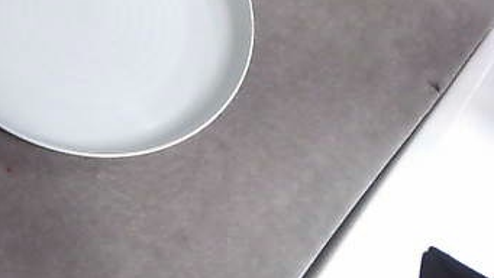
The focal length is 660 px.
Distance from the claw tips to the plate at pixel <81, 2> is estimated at 27 cm.
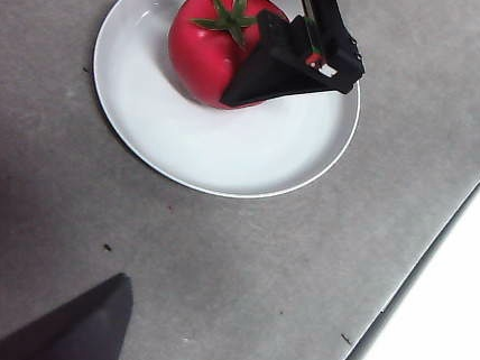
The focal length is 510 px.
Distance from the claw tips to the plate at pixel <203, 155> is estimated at 23 cm.
